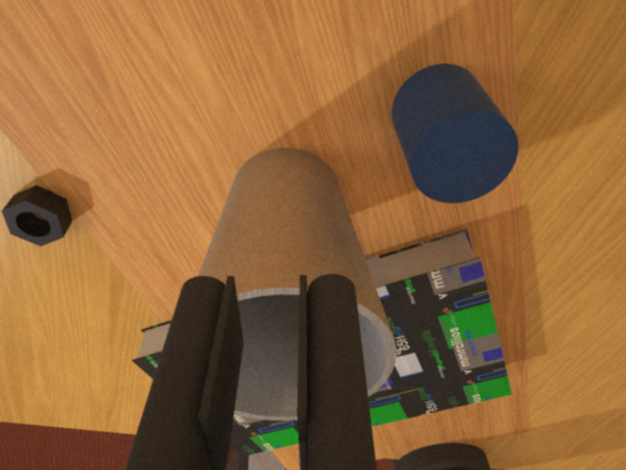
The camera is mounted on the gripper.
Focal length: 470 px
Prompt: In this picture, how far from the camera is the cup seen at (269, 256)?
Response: 156 millimetres

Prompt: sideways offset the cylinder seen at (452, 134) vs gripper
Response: right 63 millimetres

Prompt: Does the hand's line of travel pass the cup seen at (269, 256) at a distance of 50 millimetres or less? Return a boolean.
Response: true

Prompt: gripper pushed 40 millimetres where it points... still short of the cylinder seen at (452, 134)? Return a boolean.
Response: true

